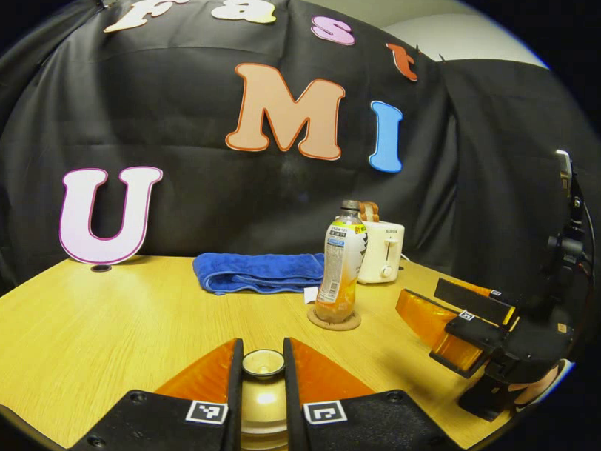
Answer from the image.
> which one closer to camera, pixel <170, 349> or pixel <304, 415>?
pixel <304, 415>
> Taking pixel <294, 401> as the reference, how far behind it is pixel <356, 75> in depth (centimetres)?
59.4 cm
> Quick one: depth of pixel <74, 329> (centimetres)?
16.8 cm
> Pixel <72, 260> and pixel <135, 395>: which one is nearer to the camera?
pixel <135, 395>
